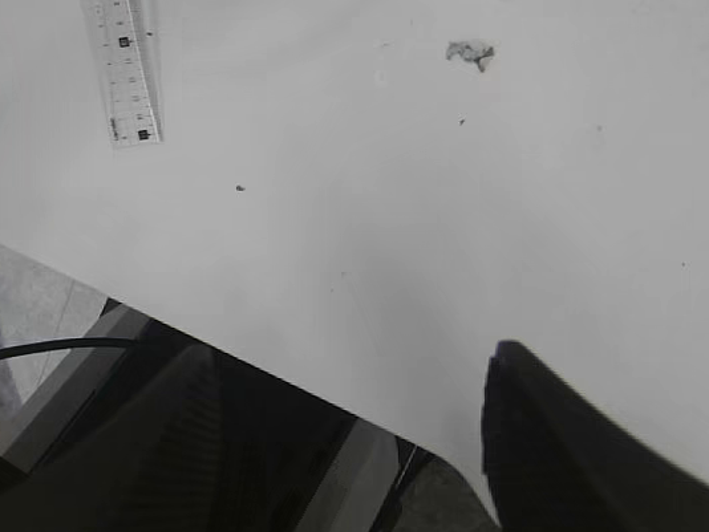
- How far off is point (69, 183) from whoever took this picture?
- Somewhere near 36.8 centimetres.
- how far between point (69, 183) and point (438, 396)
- That's roughly 23.7 centimetres.
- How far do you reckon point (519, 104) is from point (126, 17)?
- Looks like 21.3 centimetres.
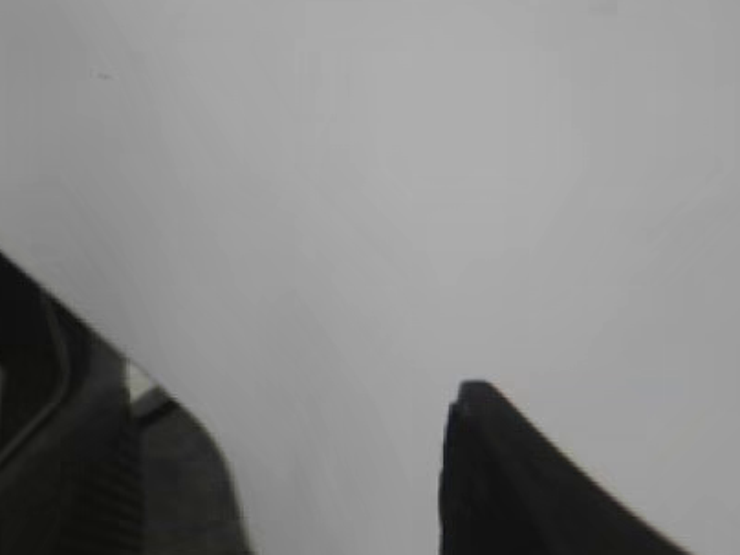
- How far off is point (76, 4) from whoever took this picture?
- Somewhere near 24.4 centimetres.
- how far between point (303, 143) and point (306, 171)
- That's roughly 0.8 centimetres.
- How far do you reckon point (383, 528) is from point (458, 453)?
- Looks like 20.1 centimetres.
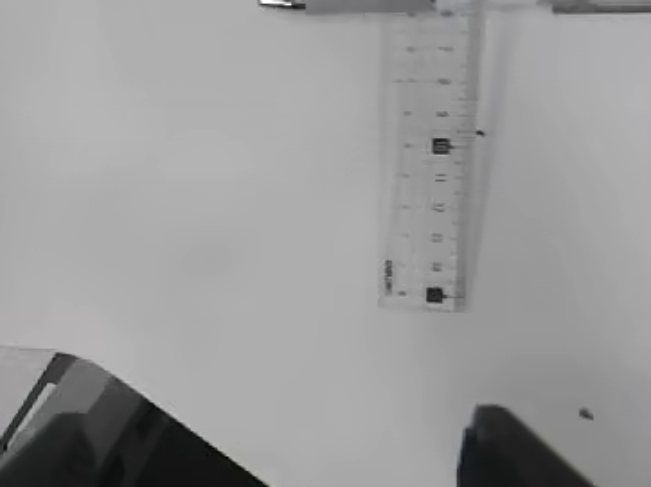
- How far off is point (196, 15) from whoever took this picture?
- Somewhere near 29.3 centimetres.
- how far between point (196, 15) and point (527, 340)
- That's roughly 15.3 centimetres.
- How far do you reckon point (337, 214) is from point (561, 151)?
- Looks like 7.4 centimetres.
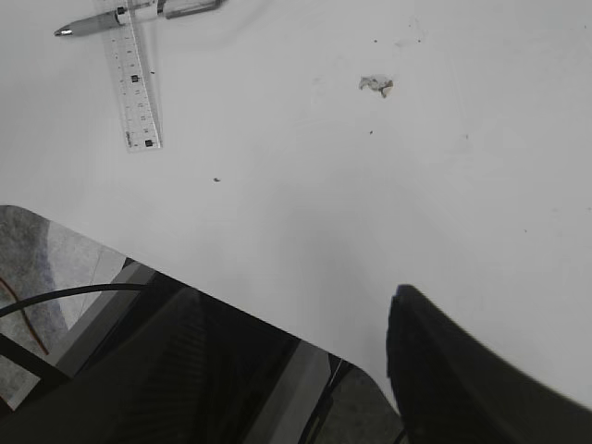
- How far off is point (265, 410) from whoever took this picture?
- Somewhere near 74.6 centimetres.
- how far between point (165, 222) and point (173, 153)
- That's roughly 5.6 centimetres.
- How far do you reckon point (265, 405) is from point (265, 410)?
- Looks like 0.8 centimetres.
